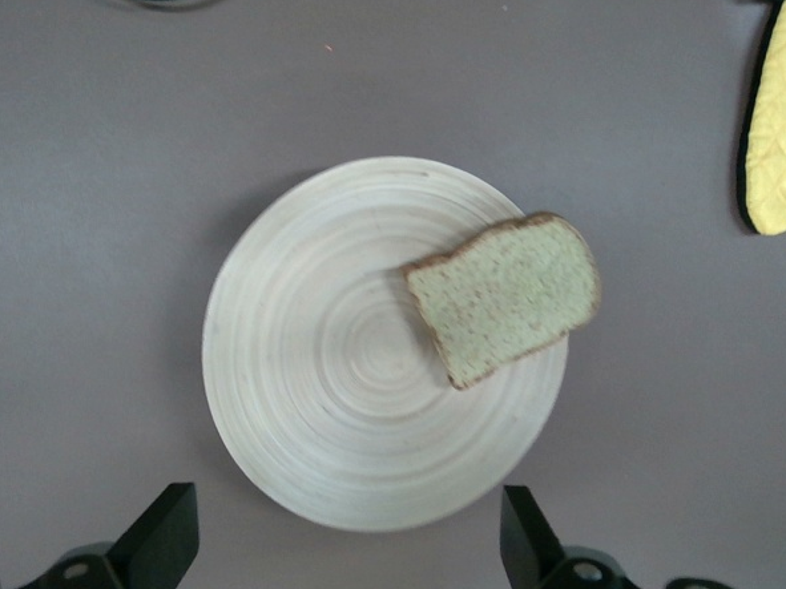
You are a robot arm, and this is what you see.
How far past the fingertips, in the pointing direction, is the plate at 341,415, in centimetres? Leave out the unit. 26.2
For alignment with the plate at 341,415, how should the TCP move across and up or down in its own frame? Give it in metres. 0.024 to the left, then 0.040 down
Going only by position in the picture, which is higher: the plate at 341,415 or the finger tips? the plate at 341,415
